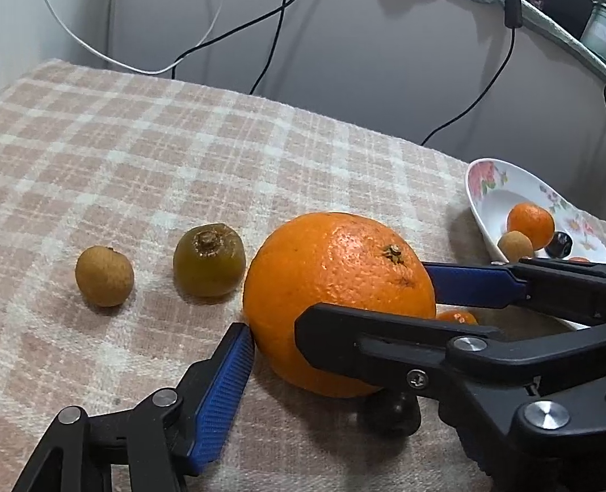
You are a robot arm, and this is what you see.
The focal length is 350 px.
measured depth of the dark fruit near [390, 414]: 12 cm
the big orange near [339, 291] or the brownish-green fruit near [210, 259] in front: the big orange
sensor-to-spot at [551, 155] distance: 47 cm
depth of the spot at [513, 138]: 46 cm
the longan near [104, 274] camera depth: 12 cm
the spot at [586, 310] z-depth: 10 cm
